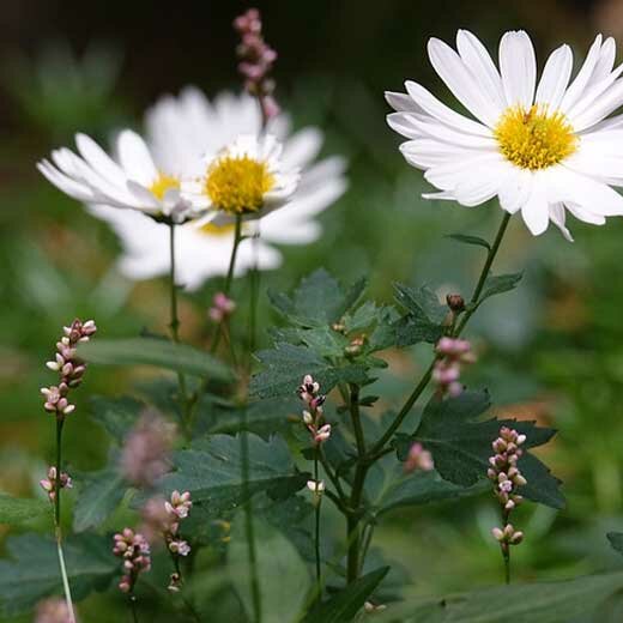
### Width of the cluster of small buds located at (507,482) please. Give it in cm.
0.6 cm

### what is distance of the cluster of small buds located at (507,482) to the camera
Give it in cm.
34.0 cm

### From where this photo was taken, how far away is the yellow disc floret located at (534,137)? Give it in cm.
36.4 cm

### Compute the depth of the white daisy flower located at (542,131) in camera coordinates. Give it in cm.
36.7 cm

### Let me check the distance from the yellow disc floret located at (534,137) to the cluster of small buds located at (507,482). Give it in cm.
7.0 cm

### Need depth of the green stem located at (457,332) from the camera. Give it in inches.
13.7 in

